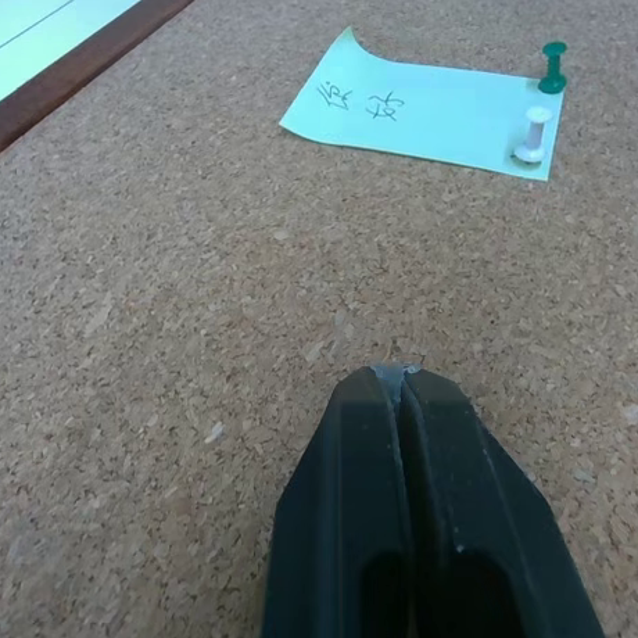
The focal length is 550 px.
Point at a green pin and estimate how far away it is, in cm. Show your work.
Pixel: (554, 68)
Edge pixels: (552, 42), (552, 93)
Span in pixels = 93 - 42 = 51 px
Physical span ≈ 1.4 cm
Distance from the camera = focal length * physical span / span in pixels = 550 * 1.4 / 51 = 15.1 cm
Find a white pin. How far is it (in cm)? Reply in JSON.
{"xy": [533, 135], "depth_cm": 14.0}
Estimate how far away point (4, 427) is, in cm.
10.6
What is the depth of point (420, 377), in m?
0.094
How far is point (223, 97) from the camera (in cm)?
17.4
